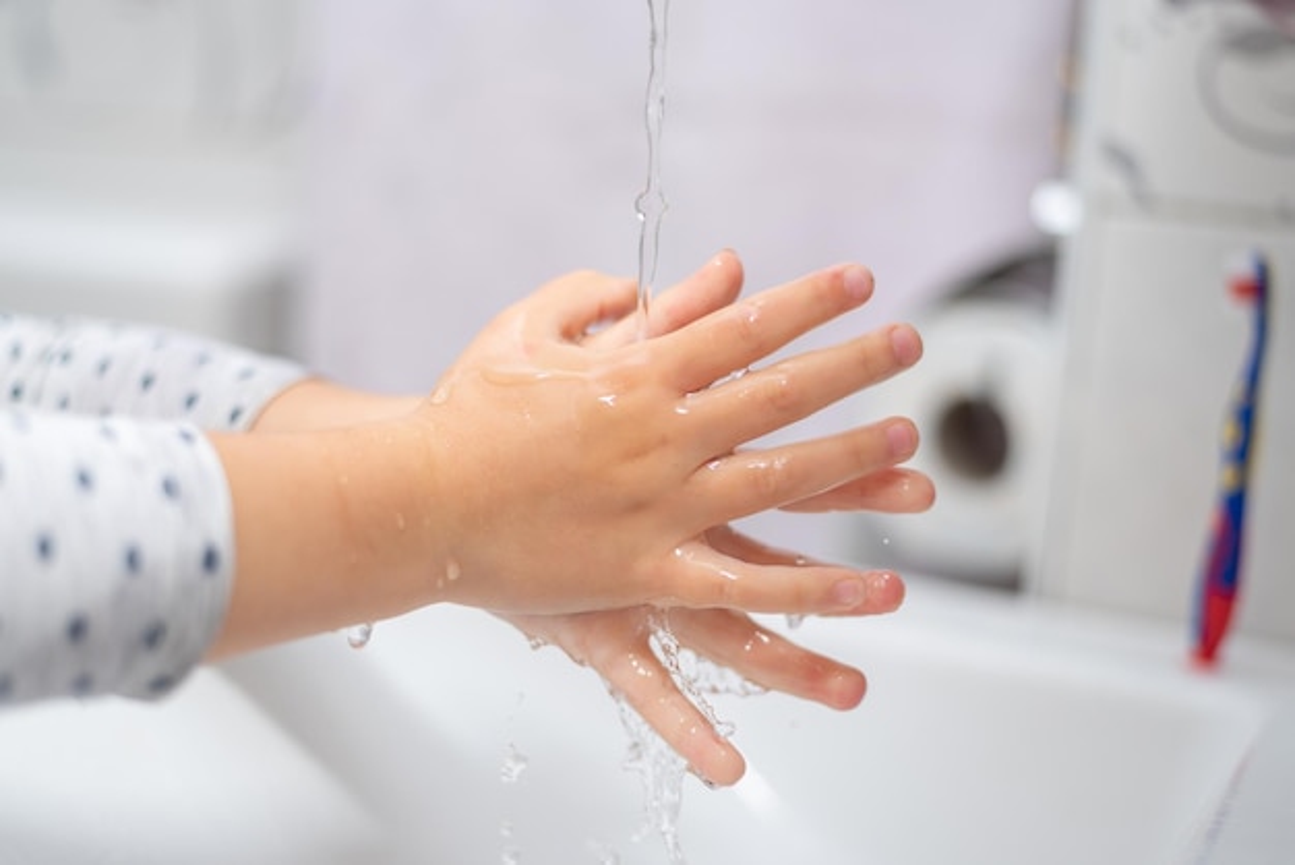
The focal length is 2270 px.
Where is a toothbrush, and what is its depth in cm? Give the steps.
Position in the image: (1231, 481)
Edge pixels: (1211, 663), (1260, 257)
Apparent size = √((1260 − 1211)² + (663 − 257)²) = 409 px
Actual size ≈ 14.5 cm
Distance from the camera = focal length × actual size / apparent size = 2270 × 14.5 / 409 = 80.5 cm
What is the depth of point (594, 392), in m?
0.615
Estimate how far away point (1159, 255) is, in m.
0.852
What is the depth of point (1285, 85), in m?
0.820
